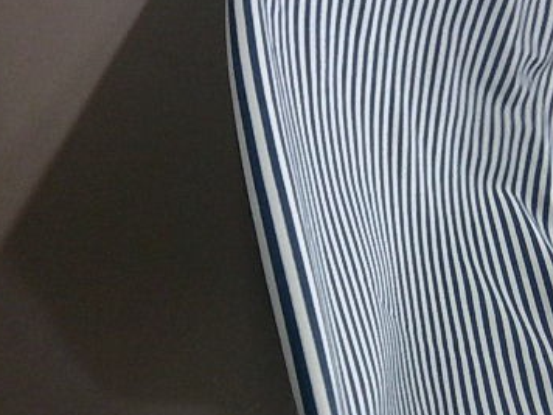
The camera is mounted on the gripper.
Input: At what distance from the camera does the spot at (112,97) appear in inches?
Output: 11.7
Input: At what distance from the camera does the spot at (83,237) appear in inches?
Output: 11.3
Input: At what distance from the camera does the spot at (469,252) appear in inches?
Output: 13.7
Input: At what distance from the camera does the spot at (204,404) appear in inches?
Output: 12.0
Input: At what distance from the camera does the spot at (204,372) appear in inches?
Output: 12.0
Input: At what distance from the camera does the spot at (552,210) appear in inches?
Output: 14.3
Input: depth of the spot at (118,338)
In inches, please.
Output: 11.5
